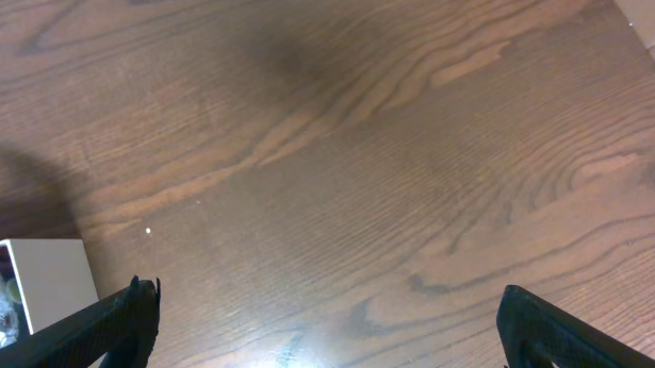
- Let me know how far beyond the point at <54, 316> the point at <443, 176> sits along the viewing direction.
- Approximately 0.111 meters.
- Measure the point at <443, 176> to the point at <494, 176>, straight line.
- It's about 0.061 meters.
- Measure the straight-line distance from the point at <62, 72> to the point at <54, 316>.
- My estimate is 0.277 meters.
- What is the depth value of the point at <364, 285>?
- Depth: 0.373 meters.
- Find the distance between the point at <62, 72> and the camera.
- 0.398 meters or so.
